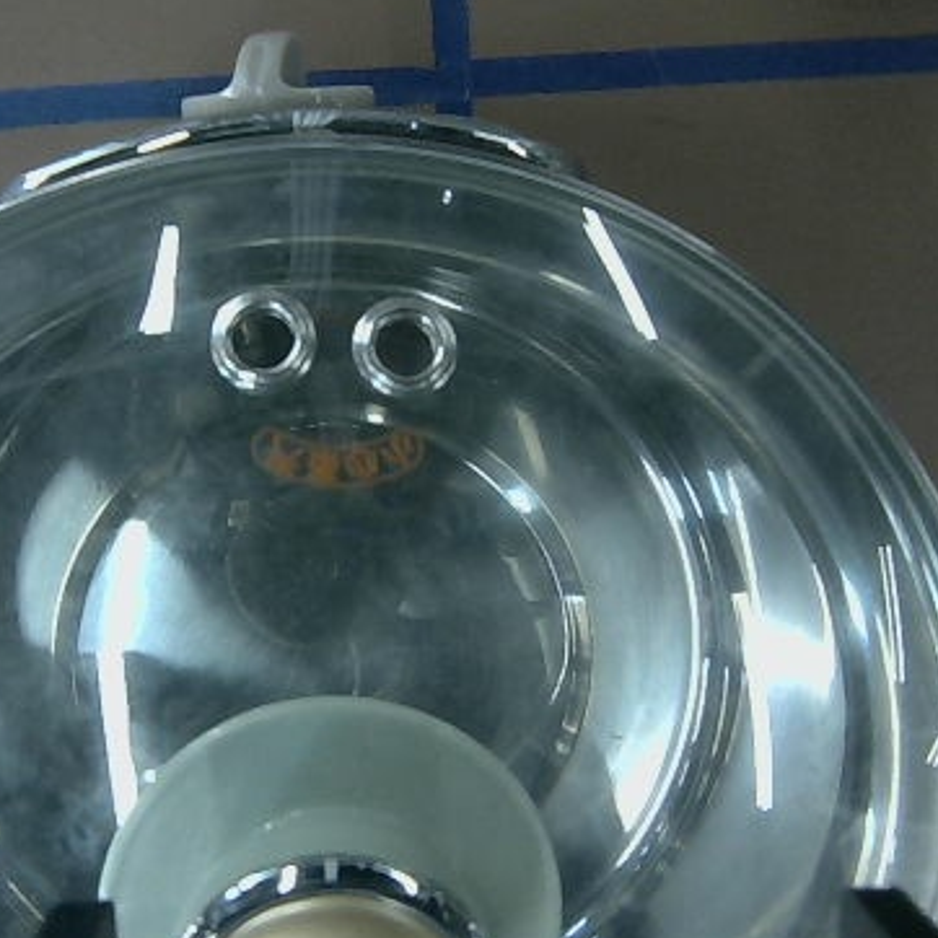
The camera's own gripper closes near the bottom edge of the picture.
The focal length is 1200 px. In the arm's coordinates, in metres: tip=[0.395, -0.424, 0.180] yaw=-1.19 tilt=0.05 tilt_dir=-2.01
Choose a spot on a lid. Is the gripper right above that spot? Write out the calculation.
Lid: at (612, 568)
Where the gripper would land: (469, 919)
Gap right in the picture: about 0.038 m
Gap up in the picture: about 0.029 m
Picture right, in the arm's axes = (cos(yaw), sin(yaw)) = (cos(-1.19), sin(-1.19)) = (0.372, -0.928)
Picture up, in the arm's axes = (-sin(yaw), cos(yaw)) = (0.928, 0.372)
Move = gap right * picture right + gap up * picture up = 0.038 * (0.372, -0.928) + 0.029 * (0.928, 0.372) = (0.041, -0.024) m
New position = tip + move = (0.395, -0.424) + (0.041, -0.024) = (0.436, -0.448) m
Distance to move = sqrt(0.041^2 + (-0.024)^2) = 0.048 m
Lined up (within 0.02 m)? 0.048 >= 0.02, so no
